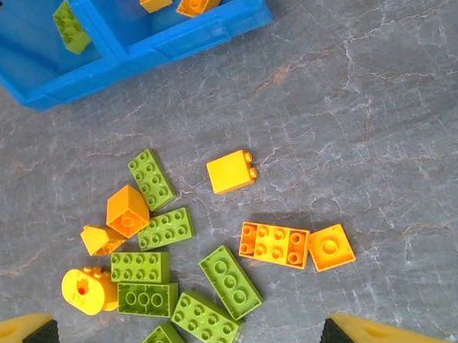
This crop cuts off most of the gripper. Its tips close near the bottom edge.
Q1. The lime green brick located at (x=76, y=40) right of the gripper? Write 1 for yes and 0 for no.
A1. 0

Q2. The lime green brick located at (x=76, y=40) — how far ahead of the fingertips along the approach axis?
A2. Around 16.6 in forward.

